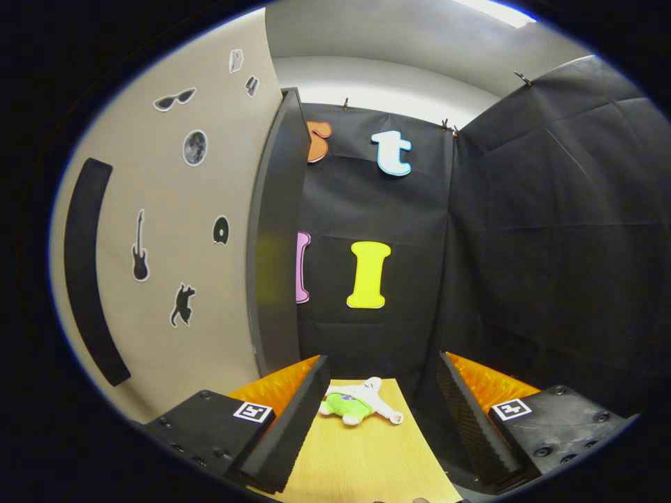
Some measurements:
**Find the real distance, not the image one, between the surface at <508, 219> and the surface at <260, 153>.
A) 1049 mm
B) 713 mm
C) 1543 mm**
B

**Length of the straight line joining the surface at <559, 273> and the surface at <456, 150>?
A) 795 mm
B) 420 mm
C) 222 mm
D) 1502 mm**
A

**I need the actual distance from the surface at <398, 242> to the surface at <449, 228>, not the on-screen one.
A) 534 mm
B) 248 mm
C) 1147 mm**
B

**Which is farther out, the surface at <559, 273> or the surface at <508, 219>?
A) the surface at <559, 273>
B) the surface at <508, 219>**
B

